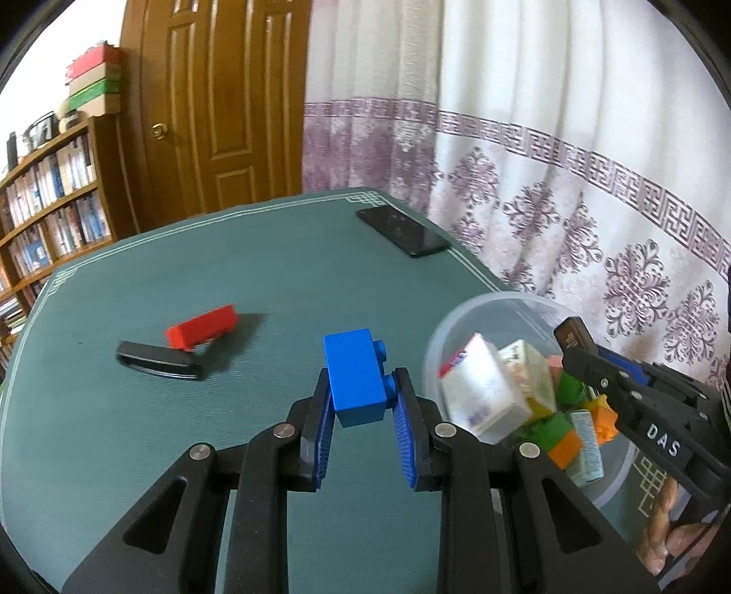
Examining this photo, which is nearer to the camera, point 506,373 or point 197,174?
point 506,373

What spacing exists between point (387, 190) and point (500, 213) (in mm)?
270

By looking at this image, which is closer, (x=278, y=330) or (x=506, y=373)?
(x=506, y=373)

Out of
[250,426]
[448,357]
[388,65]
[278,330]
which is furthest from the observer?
[388,65]

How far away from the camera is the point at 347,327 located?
0.901ft

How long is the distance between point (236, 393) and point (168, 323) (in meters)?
0.134

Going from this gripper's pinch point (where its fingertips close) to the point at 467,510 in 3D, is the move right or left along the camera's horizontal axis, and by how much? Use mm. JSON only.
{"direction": "right", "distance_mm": 23}

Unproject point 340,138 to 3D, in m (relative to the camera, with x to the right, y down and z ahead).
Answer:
(-0.053, -0.419, 0.617)

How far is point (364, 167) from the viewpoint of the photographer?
57.9 cm

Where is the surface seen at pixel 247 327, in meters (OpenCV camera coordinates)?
(-0.115, 0.023, 0.267)

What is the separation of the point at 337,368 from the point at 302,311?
19.5 centimetres

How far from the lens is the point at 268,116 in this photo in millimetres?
968

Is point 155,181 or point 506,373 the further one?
point 155,181

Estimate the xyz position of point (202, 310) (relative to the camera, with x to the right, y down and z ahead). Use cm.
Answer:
(-17.8, 0.6, 28.1)

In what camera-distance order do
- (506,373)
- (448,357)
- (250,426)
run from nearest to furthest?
(506,373)
(250,426)
(448,357)

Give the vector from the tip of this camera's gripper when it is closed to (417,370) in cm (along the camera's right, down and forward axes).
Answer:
(5.0, 2.3, 10.8)

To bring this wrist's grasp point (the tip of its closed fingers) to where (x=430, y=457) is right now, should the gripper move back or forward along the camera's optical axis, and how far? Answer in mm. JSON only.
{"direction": "back", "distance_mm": 63}

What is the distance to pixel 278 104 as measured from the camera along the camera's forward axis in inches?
37.38

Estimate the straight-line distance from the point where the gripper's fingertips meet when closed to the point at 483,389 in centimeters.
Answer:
8.6

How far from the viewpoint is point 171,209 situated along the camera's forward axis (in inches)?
39.78

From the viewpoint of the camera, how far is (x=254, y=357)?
0.240m

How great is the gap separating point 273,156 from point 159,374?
45.93 inches

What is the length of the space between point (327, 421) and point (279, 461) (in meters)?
0.026

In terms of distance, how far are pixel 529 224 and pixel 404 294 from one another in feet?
0.932

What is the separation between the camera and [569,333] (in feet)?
0.484

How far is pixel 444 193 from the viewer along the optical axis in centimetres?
56.1

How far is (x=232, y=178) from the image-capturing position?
42.09 inches
